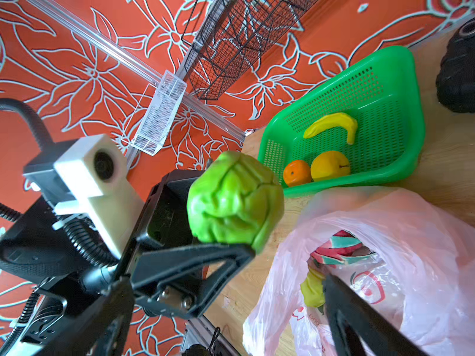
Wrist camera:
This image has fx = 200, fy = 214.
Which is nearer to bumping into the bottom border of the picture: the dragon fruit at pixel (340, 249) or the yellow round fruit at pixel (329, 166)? The dragon fruit
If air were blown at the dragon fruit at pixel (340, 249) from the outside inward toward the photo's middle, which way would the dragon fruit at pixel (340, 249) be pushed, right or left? Left
